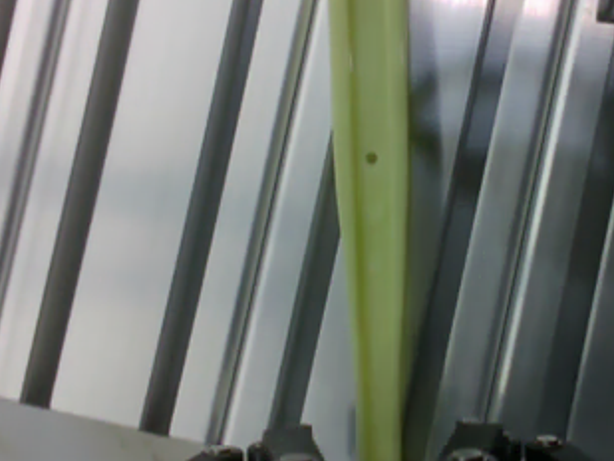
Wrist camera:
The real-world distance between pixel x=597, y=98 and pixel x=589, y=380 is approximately 3.4 in.
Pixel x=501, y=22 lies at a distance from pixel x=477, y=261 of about 2.9 in.
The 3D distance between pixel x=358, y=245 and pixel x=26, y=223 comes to 4.5 in.
